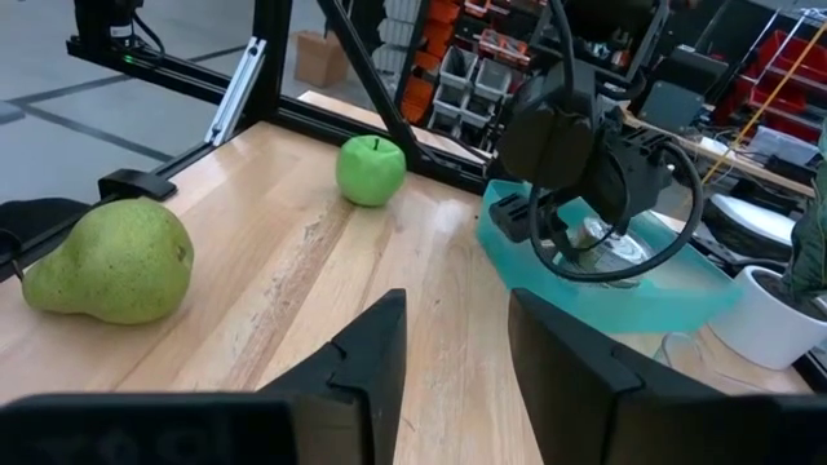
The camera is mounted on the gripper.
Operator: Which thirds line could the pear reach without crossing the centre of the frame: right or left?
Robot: Left
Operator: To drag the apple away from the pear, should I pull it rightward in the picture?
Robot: Yes
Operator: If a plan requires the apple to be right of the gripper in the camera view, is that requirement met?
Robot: No
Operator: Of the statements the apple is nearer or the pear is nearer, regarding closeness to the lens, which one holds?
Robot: The pear is nearer
